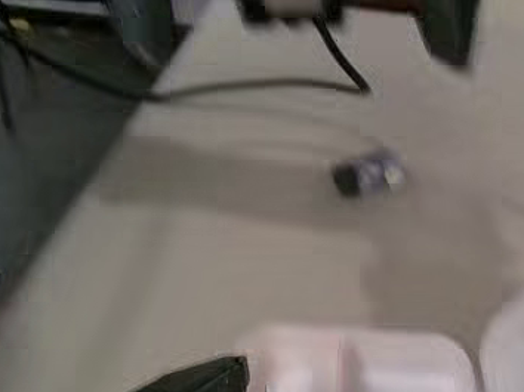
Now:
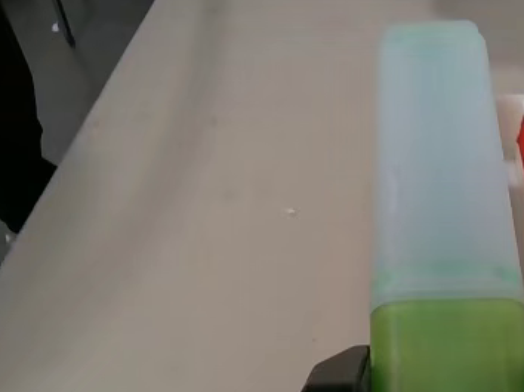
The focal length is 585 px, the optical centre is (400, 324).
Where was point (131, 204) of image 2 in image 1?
[34, 384]
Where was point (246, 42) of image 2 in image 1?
[151, 240]
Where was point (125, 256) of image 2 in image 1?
out of view
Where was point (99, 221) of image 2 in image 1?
out of view
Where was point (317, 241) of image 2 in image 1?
out of view
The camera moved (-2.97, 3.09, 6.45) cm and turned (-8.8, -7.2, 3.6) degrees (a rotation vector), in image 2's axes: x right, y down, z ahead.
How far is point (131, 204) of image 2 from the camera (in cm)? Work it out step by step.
Same point in image 1: (34, 384)
Lens distortion: too large to triangulate
Depth by eye ≈ 17.0 cm
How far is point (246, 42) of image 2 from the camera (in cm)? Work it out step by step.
Same point in image 1: (151, 240)
Lens distortion: small
Corrected for the turn = (151, 240) rotated by (8.8, 7.2, -3.6) degrees = (220, 165)
Shift in y = 165 − 42 = 123 px
Pixels from centre = 165 − 324 = -159 px
Depth = (focal length × move down − pixels from centre × move ahead) ÷ shift = (585 × 3.09 − (-159) × 6.45) ÷ 123 = (1807.65 − (-1025.55)) ÷ 123 = 2833.2 ÷ 123 = 23.0 cm
